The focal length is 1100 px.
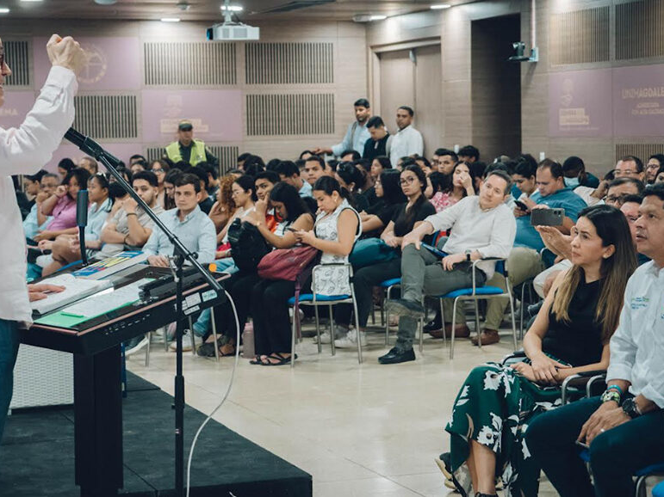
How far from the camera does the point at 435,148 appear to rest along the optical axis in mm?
14843

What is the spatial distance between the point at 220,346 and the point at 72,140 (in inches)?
197

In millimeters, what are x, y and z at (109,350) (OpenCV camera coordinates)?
(-778, 357, 3856)

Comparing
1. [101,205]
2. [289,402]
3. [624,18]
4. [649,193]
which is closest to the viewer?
[649,193]

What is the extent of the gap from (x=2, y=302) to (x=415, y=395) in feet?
12.8

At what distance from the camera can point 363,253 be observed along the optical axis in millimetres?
7969

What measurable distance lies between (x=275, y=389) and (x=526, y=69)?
7.07m

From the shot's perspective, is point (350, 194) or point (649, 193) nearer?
point (649, 193)

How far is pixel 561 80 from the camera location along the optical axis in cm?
1215

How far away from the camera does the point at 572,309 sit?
4339mm

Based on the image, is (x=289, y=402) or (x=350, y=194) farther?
(x=350, y=194)

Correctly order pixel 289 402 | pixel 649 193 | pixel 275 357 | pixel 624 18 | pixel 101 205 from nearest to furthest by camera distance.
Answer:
pixel 649 193 < pixel 289 402 < pixel 275 357 < pixel 101 205 < pixel 624 18

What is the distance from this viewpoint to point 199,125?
15.9m

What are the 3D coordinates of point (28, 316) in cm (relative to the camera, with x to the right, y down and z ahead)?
(-81, 18, 295)

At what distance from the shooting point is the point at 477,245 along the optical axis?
25.2 ft

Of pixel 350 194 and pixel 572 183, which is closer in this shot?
pixel 350 194

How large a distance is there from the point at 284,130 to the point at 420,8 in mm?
3018

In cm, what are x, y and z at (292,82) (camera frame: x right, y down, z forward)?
(-58, -244, 1624)

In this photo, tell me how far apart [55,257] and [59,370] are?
4019 mm

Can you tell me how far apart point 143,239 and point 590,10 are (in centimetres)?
581

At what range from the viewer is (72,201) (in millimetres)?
10145

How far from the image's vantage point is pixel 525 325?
8.64m

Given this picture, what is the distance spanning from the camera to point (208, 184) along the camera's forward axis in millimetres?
10866
